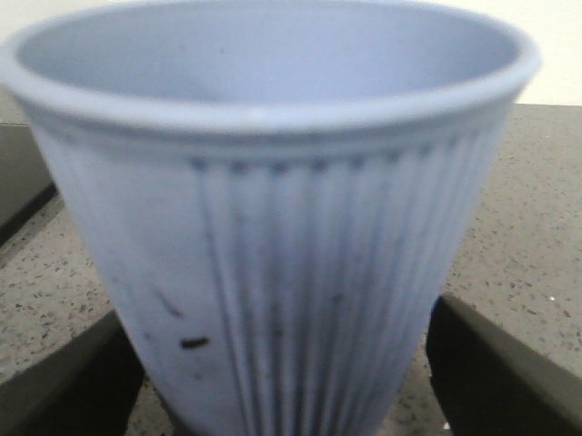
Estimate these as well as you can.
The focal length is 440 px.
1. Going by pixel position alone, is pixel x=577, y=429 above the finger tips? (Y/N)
N
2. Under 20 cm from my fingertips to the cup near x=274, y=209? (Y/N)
Y
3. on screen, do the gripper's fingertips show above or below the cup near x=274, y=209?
below
